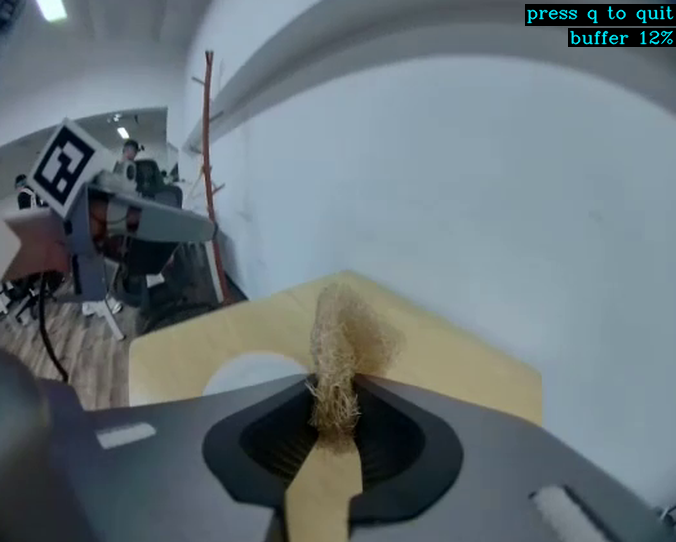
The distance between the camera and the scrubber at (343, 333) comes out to 10.7 centimeters.
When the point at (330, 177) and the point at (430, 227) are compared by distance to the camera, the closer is the point at (430, 227).
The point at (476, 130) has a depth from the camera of 27.7 centimeters.
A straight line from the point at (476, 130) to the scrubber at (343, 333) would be 42.9 centimeters long.
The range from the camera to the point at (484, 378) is 27.0 centimeters.
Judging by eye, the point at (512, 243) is 29.1 centimeters from the camera.
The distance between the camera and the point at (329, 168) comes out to 56.5 centimeters.
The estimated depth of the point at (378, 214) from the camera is 49.3 centimeters.
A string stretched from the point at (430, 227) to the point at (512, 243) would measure 17.2 centimeters.
